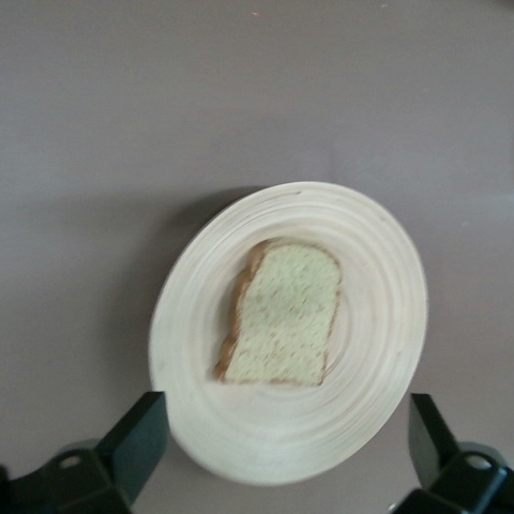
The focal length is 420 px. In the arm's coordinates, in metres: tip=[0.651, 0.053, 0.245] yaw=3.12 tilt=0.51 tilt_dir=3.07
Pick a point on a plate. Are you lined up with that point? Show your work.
Plate: at (254, 434)
Going straight down, the gripper lands at: (178, 312)
Error right in the picture: about 0.070 m
Error up in the picture: about -0.139 m
Picture right, in the arm's axes = (cos(yaw), sin(yaw)) = (cos(3.12), sin(3.12)) = (-1.000, 0.022)
Picture up, in the arm's axes = (-sin(yaw), cos(yaw)) = (-0.022, -1.000)
Move = error right * picture right + error up * picture up = 0.070 * (-1.000, 0.022) + (-0.139) * (-0.022, -1.000) = (-0.067, 0.141) m
Goal = tip + move = (0.651, 0.053) + (-0.067, 0.141) = (0.584, 0.194) m
Length of the move = sqrt((-0.067)^2 + 0.141^2) = 0.156 m
Lined up (within 0.02 m)? 0.156 >= 0.02, so no
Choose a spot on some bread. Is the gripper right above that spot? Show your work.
Bread: at (285, 297)
Going straight down, the gripper lands at: (178, 312)
Error right in the picture: about 0.101 m
Error up in the picture: about 0.001 m
Picture right, in the arm's axes = (cos(yaw), sin(yaw)) = (cos(3.12), sin(3.12)) = (-1.000, 0.022)
Picture up, in the arm's axes = (-sin(yaw), cos(yaw)) = (-0.022, -1.000)
Move = error right * picture right + error up * picture up = 0.101 * (-1.000, 0.022) + 0.001 * (-0.022, -1.000) = (-0.101, 0.001) m
Goal = tip + move = (0.651, 0.053) + (-0.101, 0.001) = (0.550, 0.054) m
Length of the move = sqrt((-0.101)^2 + 0.001^2) = 0.101 m
Lined up (within 0.02 m)? 0.101 >= 0.02, so no
